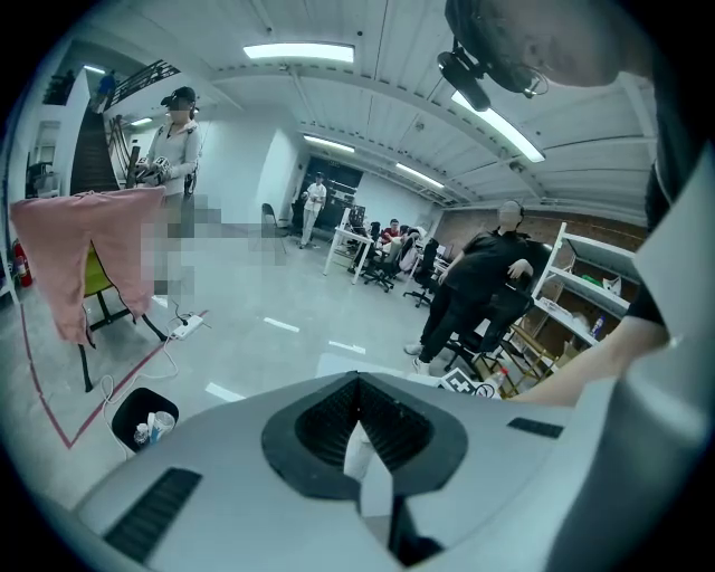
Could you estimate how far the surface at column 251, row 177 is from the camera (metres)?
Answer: 2.812 m
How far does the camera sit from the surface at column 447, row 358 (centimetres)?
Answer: 168.4 cm
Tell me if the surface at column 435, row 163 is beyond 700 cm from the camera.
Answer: No
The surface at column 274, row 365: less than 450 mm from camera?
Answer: No
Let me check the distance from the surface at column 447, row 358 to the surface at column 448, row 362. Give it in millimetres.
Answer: 82 mm
